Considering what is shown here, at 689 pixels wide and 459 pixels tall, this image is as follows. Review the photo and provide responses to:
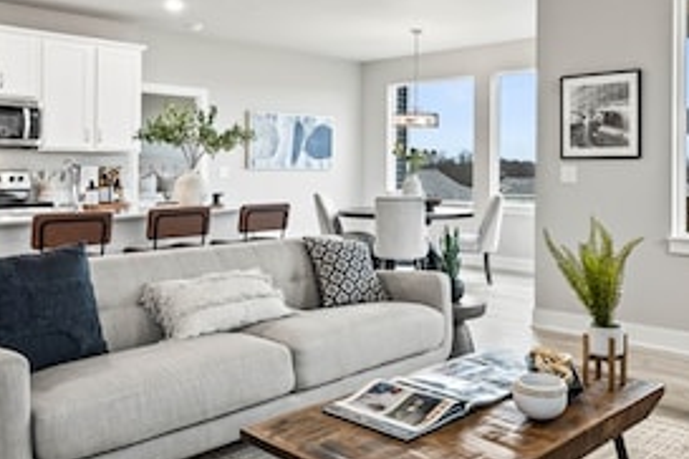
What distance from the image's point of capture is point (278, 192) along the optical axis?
8.93m

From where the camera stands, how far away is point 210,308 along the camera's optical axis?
3.08 meters

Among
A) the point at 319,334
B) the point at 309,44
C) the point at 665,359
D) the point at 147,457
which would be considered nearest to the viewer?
the point at 147,457

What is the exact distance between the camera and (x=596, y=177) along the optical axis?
15.6ft

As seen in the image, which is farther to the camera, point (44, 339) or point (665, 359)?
point (665, 359)

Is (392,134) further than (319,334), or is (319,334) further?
(392,134)

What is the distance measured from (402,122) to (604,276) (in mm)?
5753

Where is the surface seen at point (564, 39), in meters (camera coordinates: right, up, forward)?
(1.60, 1.39, 4.87)

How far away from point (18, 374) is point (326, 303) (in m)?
1.68

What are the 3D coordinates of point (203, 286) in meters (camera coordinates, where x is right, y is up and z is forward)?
(-0.60, -0.24, 3.15)

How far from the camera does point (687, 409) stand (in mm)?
3385

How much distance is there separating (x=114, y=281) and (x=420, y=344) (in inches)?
57.6

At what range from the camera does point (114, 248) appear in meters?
5.22

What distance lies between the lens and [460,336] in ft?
13.1

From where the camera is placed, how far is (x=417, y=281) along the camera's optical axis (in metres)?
3.77

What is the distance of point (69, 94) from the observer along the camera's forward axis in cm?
655

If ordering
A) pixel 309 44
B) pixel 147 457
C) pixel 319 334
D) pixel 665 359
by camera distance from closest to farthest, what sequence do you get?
1. pixel 147 457
2. pixel 319 334
3. pixel 665 359
4. pixel 309 44

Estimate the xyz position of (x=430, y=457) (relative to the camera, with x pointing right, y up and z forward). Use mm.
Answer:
(227, -574, 1828)

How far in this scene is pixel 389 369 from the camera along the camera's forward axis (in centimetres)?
338

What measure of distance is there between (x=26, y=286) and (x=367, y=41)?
612 cm

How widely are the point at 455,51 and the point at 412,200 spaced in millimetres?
4819

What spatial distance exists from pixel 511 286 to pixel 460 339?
3.26 m

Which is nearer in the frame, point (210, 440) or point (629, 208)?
point (210, 440)
